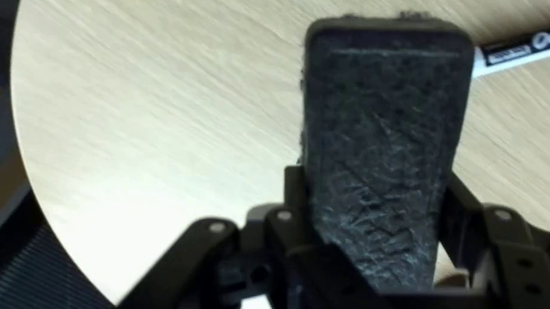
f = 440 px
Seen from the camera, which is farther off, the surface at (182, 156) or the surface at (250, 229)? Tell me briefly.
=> The surface at (182, 156) is further away.
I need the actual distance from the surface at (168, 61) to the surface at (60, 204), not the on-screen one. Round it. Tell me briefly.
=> Estimated: 18 cm.
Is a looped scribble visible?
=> Nope
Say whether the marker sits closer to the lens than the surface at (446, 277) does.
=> Yep
